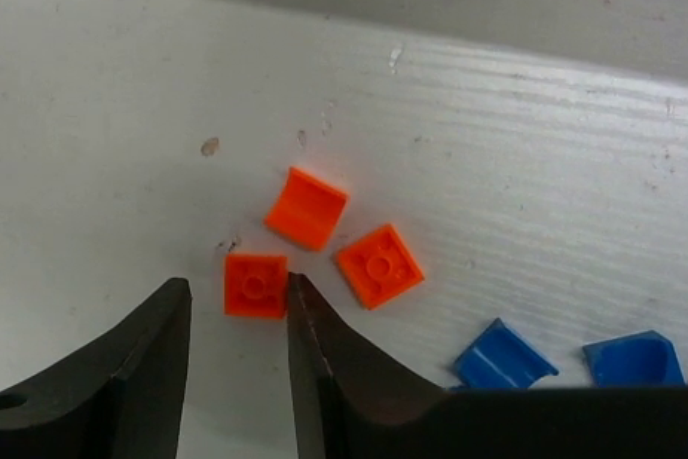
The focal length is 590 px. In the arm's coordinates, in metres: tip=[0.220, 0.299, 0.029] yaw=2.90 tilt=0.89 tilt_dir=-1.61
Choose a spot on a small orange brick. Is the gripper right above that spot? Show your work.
Small orange brick: pixel (256, 285)
Where the gripper would land: (243, 287)
Offset right in the image ≈ 0.004 m
Offset up in the image ≈ 0.000 m
Image right, in the arm's axes = (cos(yaw), sin(yaw)) = (cos(2.90), sin(2.90)) = (-0.971, 0.239)
Image up, in the arm's axes = (-sin(yaw), cos(yaw)) = (-0.239, -0.971)
Move = offset right · image right + offset up · image up = 0.004 · (-0.971, 0.239) + 0.000 · (-0.239, -0.971) = (-0.004, 0.001) m
Goal = tip + move = (0.220, 0.299) + (-0.004, 0.001) = (0.216, 0.300) m
Distance to move = √((-0.004)² + 0.001²) = 0.004 m
Lined up (within 0.02 m)? 0.004 < 0.02, so yes
